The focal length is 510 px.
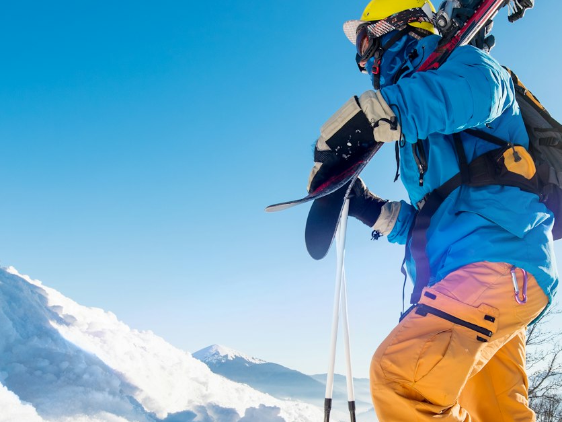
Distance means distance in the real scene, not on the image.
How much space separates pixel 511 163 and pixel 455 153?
26cm

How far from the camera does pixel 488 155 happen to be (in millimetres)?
2192

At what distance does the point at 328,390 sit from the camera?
102 inches

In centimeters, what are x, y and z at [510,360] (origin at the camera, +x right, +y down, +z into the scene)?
(112, 72, 221)

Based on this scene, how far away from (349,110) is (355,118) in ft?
0.12

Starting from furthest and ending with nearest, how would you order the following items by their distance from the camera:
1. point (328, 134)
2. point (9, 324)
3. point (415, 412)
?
point (9, 324)
point (328, 134)
point (415, 412)

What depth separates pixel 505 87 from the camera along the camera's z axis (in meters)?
2.11

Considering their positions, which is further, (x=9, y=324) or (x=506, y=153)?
(x=9, y=324)

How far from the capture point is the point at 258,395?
144 inches

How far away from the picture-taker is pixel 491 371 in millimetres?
2186

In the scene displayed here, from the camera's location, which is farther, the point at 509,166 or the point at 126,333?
the point at 126,333

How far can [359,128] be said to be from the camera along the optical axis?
2.07m

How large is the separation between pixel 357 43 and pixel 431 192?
1.13 metres

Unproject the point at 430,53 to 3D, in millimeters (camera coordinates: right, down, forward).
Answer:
(824, -840, 2676)

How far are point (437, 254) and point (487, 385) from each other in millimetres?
676

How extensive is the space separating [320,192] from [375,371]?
2.74ft

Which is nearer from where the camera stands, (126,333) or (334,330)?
(334,330)

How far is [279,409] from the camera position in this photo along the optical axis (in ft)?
10.4

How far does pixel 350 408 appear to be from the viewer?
2732 mm

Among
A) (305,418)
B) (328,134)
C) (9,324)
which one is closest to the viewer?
(328,134)

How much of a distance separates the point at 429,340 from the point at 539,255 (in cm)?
65

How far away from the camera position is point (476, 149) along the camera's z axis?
2.26 meters

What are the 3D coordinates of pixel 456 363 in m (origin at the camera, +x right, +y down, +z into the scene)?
(0.67, 0.58, 1.78)
